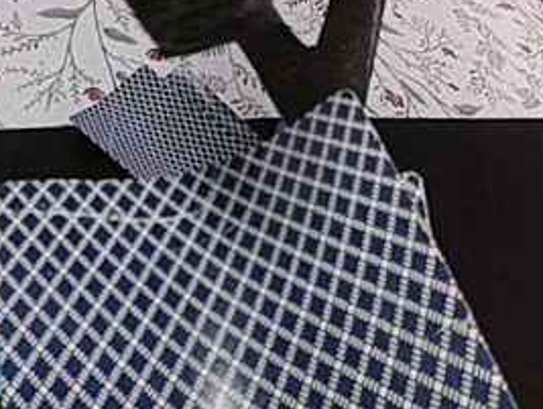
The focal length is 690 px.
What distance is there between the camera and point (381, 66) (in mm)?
490

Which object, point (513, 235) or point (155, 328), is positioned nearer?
point (155, 328)

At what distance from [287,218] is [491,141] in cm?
38.5

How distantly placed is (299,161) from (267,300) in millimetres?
21

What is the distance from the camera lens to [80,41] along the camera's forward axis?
0.396 metres

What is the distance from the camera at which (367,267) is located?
0.088m

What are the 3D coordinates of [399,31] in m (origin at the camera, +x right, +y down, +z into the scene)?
(0.102, -0.137, 0.533)

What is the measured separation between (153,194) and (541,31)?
0.642 m

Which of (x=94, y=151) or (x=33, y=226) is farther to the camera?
(x=94, y=151)

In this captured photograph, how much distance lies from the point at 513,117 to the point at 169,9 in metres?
0.435

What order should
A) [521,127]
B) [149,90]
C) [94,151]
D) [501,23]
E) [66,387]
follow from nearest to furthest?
[66,387] < [94,151] < [149,90] < [521,127] < [501,23]

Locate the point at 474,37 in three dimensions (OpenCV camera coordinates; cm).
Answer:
(17.8, -14.7, 57.9)

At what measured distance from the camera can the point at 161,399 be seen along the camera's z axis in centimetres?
8.0

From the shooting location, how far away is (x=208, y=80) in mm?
412

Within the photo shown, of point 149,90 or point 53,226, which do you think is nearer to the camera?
point 53,226

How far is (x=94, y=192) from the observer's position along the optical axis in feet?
0.314

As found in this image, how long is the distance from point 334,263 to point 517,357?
0.304 m

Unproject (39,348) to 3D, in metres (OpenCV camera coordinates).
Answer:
(-0.029, 0.018, 0.082)

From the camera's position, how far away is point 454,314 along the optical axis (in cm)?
8.1

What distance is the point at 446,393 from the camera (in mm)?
76

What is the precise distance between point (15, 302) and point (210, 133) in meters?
0.269

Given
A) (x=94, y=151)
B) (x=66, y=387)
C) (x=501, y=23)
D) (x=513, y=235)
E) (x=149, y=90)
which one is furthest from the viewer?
(x=501, y=23)

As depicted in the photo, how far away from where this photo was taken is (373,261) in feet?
0.288
